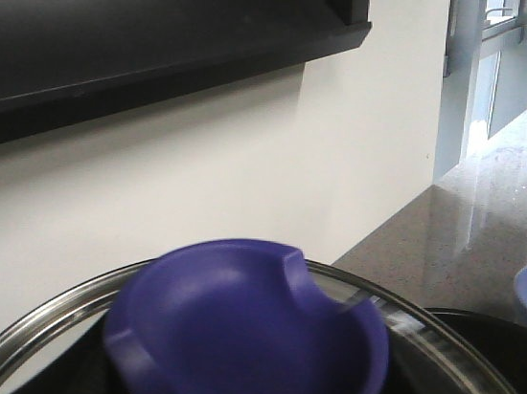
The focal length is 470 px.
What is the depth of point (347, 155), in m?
0.621
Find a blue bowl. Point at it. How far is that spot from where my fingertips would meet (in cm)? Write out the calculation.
Where the fingertips would meet: pixel (242, 344), depth ≈ 11.6 cm
Blue bowl: pixel (238, 359), depth ≈ 10.5 cm
Forward = object depth − fingertip depth = 10.5 − 11.6 = -1.1 cm
Right of the fingertips ≈ -0.1 cm
Down from the fingertips ≈ 0.0 cm
Total distance = √(forward² + right² + down²) = √((-1.1)² + (-0.1)² + 0.0²) = 1.1 cm
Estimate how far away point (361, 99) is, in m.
0.611
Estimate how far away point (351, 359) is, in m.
0.100
